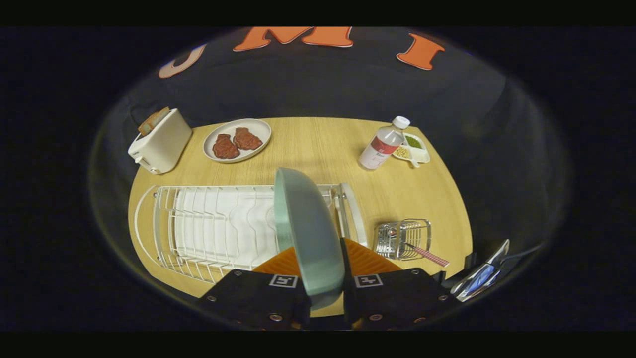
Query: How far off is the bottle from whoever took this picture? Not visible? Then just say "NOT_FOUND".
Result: 302 millimeters.
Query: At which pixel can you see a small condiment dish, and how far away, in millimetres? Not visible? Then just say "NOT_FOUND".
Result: (x=416, y=152), 435 millimeters
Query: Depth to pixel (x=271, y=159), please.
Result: 378 millimeters.
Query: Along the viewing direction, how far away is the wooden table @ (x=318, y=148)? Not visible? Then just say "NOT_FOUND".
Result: 411 millimeters.
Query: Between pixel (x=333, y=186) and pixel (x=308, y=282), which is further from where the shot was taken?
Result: Pixel (x=333, y=186).
